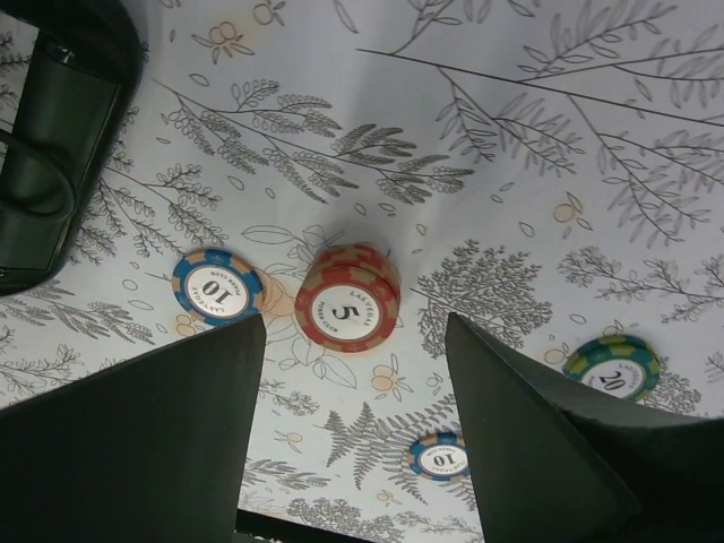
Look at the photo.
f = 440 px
Of point column 213, row 319 and the white floral tablecloth at column 543, row 136, the camera is closer to the white floral tablecloth at column 543, row 136.
Of point column 562, row 296 and the table at column 509, row 136, the camera is closer to the table at column 509, row 136.
Of point column 106, row 71 and point column 378, row 470, the camera is closer to point column 106, row 71.
Of point column 389, row 122 and point column 482, row 369, the camera is closer to point column 482, row 369.
The camera is separated from point column 701, row 44 by 5 inches.
The 3D distance between the white floral tablecloth at column 543, row 136 and point column 389, row 122 comes to 2 inches.
The Euclidean distance from point column 482, row 369 to the table at column 509, row 136 measures 3 inches.
